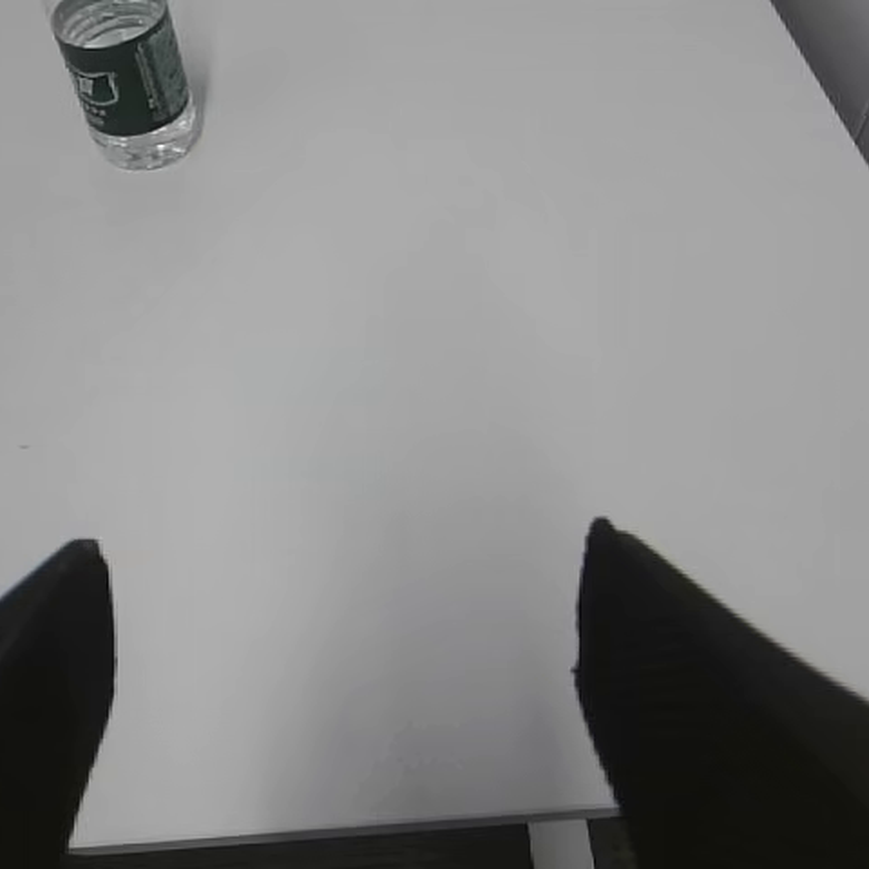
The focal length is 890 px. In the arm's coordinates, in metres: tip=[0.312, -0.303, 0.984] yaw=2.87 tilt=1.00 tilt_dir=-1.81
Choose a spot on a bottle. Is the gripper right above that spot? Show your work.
Bottle: at (118, 44)
Where the gripper would land: (371, 818)
Gap right in the picture ≈ -0.110 m
Gap up in the picture ≈ 0.337 m
Picture right, in the arm's axes = (cos(yaw), sin(yaw)) = (cos(2.87), sin(2.87)) = (-0.963, 0.268)
Picture up, in the arm's axes = (-sin(yaw), cos(yaw)) = (-0.268, -0.963)
Move = gap right × picture right + gap up × picture up = -0.110 × (-0.963, 0.268) + 0.337 × (-0.268, -0.963) = (0.016, -0.354) m
New position = tip + move = (0.312, -0.303) + (0.016, -0.354) = (0.328, -0.657) m
Length of the move = √(0.016² + (-0.354)²) = 0.354 m
Lined up (within 0.02 m)? 0.354 ≥ 0.02, so no
